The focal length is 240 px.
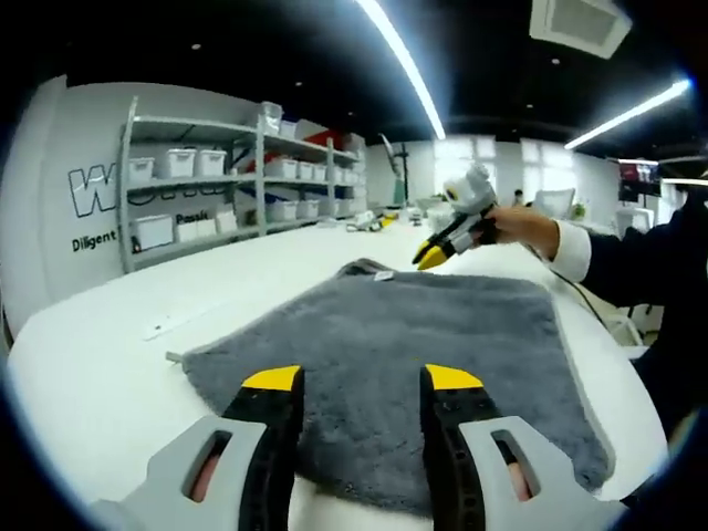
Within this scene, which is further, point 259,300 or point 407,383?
point 259,300

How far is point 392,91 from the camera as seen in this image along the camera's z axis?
3.165 metres

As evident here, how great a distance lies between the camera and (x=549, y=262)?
0.328m

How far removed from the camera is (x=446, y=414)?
0.073 meters

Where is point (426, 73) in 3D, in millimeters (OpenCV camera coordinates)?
(1039, -2914, 2578)

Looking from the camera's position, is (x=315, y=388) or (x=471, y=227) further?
(x=471, y=227)

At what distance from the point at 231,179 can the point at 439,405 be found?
8.238 ft

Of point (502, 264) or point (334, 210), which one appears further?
point (334, 210)

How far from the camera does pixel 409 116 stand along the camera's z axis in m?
4.286

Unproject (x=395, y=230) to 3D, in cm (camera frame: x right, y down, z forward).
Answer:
(18.2, -16.9, 113.1)

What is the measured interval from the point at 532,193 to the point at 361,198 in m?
4.502

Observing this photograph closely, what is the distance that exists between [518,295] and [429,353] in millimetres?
143

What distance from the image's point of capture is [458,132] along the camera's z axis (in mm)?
5119

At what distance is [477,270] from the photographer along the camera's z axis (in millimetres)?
459

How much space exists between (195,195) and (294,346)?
283.8 centimetres

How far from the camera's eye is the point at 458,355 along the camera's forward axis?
184 mm

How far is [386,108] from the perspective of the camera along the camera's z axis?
3.915 m

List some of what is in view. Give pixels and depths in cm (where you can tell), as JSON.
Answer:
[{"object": "shelving rack", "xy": [221, 183]}, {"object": "white table", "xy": [100, 365]}, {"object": "grey towel", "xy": [409, 332], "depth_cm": 23.1}]
